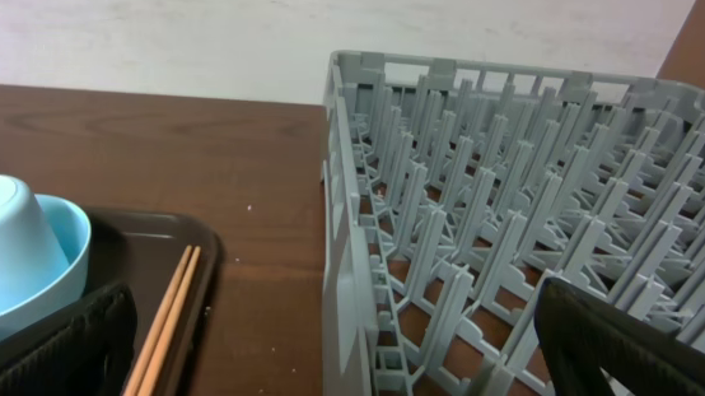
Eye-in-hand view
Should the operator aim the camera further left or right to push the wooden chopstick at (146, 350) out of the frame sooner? right
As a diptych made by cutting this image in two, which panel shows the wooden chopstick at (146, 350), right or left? left
